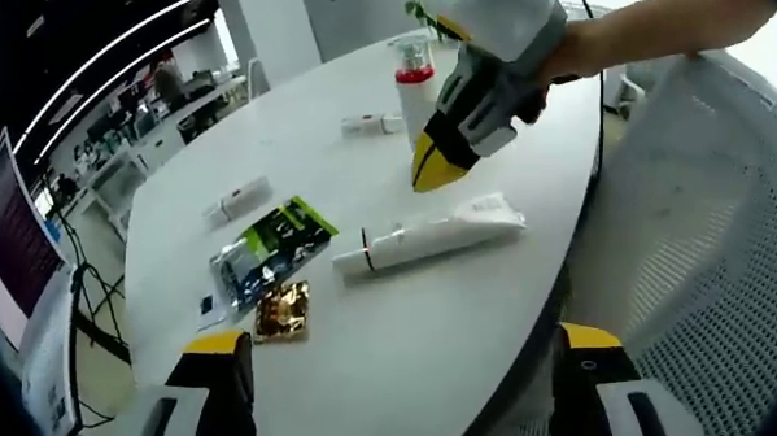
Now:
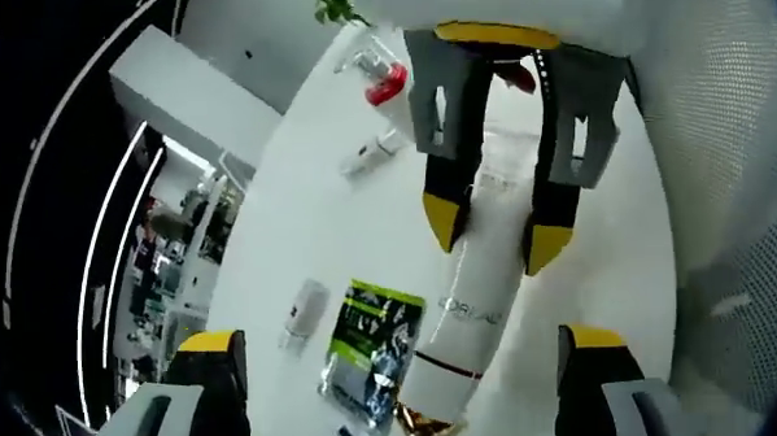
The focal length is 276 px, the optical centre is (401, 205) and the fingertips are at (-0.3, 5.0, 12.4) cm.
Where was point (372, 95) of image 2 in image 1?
[400, 75]
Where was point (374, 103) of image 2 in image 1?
[399, 80]
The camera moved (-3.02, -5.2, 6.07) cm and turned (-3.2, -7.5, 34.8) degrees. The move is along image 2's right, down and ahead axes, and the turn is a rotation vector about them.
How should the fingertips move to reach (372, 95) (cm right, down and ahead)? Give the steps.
In image 1: (400, 75)
Lens distortion: too large to triangulate
Depth by eye ~ 22.0 cm
Right of the camera ~ -2.5 cm
Down from the camera ~ -9.3 cm
Offset = (right, down, depth) - fingertips = (-2.5, -9.3, 22.0) - (-0.3, 5.0, 12.4) = (-2.2, -14.3, 9.6) cm
Between the fingers? no
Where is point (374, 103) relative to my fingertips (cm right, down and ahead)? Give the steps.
In image 1: (399, 80)
Lens distortion: too large to triangulate
Depth by eye ~ 22.4 cm
Right of the camera ~ -2.4 cm
Down from the camera ~ -8.8 cm
Offset = (right, down, depth) - fingertips = (-2.4, -8.8, 22.4) - (-0.3, 5.0, 12.4) = (-2.1, -13.8, 10.0) cm
Between the fingers? no
